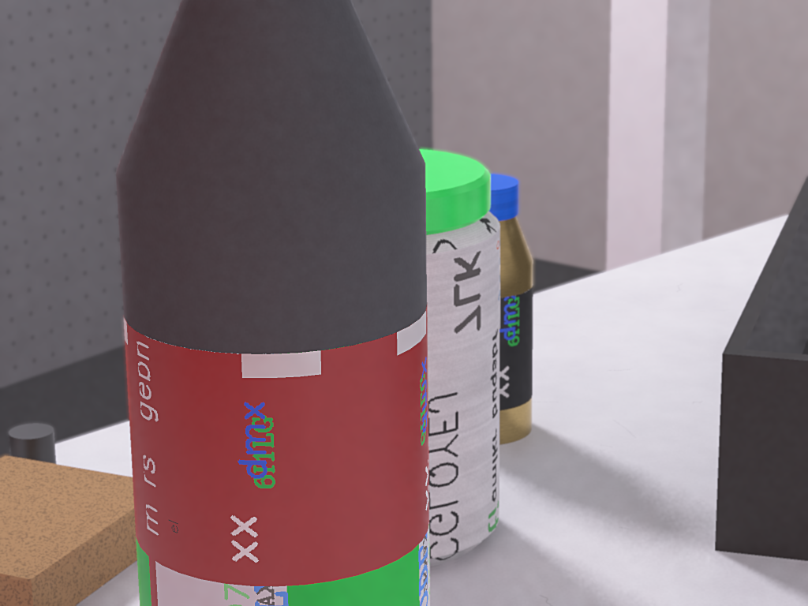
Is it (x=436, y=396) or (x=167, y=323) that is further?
(x=436, y=396)

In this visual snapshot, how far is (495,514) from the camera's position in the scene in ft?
2.354

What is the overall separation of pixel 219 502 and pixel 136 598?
21.9cm

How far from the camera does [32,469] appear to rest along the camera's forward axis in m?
0.741

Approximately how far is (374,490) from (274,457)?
28 mm

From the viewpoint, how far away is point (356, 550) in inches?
18.93

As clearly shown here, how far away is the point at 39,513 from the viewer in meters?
0.700

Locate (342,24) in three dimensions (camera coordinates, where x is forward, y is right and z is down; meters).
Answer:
(0.463, -0.015, -0.065)

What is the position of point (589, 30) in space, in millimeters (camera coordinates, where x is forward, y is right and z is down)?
(4269, 402, -590)

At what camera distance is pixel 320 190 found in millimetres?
452

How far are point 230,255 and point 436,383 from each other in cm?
23.1

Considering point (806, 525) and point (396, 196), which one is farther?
point (806, 525)

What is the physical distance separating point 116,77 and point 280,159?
134.32 inches

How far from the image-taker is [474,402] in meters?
0.689

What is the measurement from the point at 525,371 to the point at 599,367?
0.332 ft

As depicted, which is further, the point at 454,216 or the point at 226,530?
the point at 454,216

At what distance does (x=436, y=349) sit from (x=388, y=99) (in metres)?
0.210

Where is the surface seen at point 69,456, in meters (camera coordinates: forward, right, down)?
(0.808, -0.137, 0.063)

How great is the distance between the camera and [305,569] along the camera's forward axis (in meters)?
0.477

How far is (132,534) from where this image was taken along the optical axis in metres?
0.703

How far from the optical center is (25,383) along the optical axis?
3731 mm
